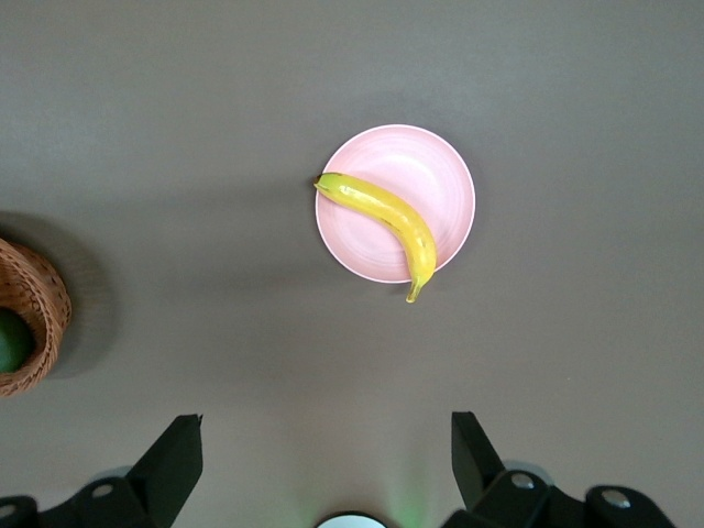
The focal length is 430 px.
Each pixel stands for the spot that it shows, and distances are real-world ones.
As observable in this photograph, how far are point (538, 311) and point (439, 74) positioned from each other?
33.9 cm

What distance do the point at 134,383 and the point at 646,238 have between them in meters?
0.75

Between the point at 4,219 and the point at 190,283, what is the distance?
0.839 feet

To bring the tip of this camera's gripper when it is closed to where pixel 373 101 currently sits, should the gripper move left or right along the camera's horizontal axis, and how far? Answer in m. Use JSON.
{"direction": "right", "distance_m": 0.033}

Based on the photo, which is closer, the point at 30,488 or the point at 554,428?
the point at 554,428

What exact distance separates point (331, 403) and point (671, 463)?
53.8 cm

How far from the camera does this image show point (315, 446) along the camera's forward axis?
659 millimetres

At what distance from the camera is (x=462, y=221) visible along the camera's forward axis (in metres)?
0.54

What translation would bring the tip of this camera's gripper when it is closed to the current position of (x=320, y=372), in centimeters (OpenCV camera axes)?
(-3.9, 9.6, 45.6)

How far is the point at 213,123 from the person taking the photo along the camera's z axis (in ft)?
1.71

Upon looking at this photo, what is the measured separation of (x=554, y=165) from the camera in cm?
52.8

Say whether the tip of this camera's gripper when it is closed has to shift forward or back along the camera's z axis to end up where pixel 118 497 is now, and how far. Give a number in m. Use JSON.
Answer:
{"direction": "back", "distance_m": 0.063}

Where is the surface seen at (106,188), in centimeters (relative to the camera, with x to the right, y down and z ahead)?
(-32.2, -10.0, 54.7)

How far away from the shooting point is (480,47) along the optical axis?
0.49 meters

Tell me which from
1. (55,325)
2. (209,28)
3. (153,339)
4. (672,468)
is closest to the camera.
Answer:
(209,28)

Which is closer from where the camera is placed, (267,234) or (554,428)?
(267,234)

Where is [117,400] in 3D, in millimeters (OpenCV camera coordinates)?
(-361, 206, 641)

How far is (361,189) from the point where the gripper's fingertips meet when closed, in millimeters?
368

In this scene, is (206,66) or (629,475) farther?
(629,475)

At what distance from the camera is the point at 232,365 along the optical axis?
62.0cm

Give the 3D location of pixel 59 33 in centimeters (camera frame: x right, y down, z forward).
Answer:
(-34.6, -27.2, 49.5)

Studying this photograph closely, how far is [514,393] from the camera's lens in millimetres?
625

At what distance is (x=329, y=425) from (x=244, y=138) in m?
0.43

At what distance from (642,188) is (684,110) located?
0.321 ft

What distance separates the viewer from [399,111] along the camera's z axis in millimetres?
514

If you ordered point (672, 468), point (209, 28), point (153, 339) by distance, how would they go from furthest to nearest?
point (672, 468), point (153, 339), point (209, 28)

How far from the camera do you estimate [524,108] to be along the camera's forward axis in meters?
0.51
